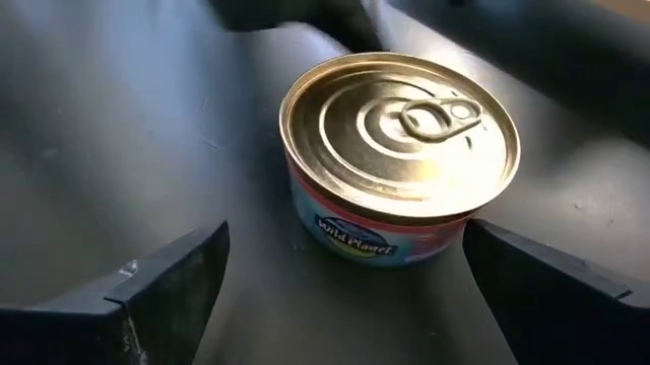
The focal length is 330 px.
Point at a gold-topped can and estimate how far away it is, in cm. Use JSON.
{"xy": [401, 152], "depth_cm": 10.7}
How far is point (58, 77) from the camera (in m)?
0.202
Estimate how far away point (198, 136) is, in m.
0.174
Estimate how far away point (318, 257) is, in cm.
13.4
